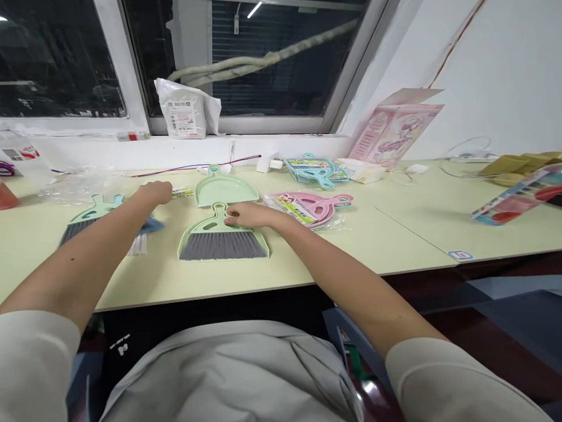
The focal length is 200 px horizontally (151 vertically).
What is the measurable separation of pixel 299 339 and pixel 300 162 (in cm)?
64.3

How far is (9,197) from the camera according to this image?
0.338m

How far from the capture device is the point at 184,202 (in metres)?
0.537

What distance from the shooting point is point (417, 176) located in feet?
3.155

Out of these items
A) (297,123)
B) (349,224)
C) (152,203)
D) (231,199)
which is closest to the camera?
(152,203)

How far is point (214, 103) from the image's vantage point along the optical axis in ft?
1.805

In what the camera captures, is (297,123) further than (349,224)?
Yes

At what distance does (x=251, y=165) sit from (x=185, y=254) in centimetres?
57.1

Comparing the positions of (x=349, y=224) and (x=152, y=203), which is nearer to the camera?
(x=152, y=203)

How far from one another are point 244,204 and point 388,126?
25.48 inches

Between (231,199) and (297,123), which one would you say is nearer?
(231,199)

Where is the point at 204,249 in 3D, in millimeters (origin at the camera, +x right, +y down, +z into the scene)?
(-150, 101, 368)

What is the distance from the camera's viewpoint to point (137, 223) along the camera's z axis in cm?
28.2

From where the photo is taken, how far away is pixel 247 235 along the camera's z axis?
1.378 feet

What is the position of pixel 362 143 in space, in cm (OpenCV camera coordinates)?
(29.0, -34.1, 86.0)

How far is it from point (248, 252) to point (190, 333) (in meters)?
0.212

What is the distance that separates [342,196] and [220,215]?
1.051ft

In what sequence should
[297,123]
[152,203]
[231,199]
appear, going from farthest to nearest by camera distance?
[297,123], [231,199], [152,203]

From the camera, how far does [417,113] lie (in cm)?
75.8

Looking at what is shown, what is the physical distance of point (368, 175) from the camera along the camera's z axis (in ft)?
2.571

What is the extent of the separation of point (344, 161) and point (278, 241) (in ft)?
1.822

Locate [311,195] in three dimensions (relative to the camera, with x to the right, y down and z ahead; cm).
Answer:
(7.1, -5.3, 56.3)

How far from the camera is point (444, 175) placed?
1033 millimetres
